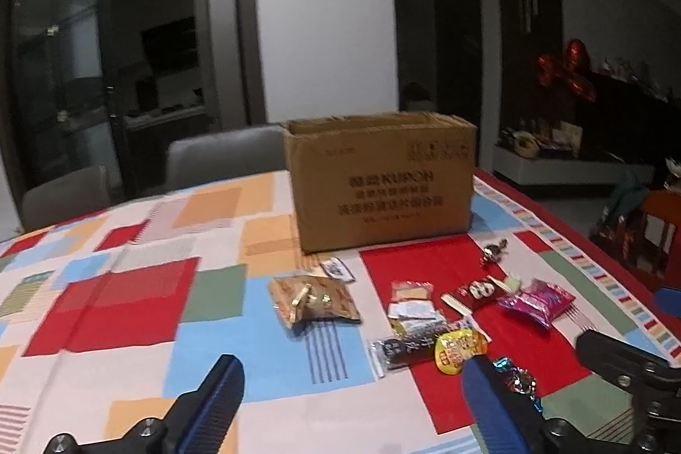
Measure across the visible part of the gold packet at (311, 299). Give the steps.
Real span: about 7.6 cm
Edges: (273, 303), (350, 296)
Span in the image = sqrt((350 - 273)^2 + (303 - 296)^2) = 77 px
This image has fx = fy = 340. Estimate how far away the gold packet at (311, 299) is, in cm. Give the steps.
Depth = focal length * real span / span in the image = 340 * 7.6 / 77 = 33.6 cm
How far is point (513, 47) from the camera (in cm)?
199.1
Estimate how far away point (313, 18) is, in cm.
116.4
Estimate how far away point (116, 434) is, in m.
0.211
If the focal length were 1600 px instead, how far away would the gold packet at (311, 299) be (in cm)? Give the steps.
Depth = focal length * real span / span in the image = 1600 * 7.6 / 77 = 157.9 cm
